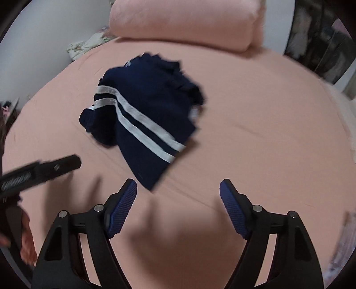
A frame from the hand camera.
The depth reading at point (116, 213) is 7cm.
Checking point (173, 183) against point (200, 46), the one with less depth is point (173, 183).
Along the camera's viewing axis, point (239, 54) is 39cm out.
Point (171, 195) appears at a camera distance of 16cm.
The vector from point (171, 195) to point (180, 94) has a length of 14cm.
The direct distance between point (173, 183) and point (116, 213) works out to 10cm.
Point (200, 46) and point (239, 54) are 15cm apart.
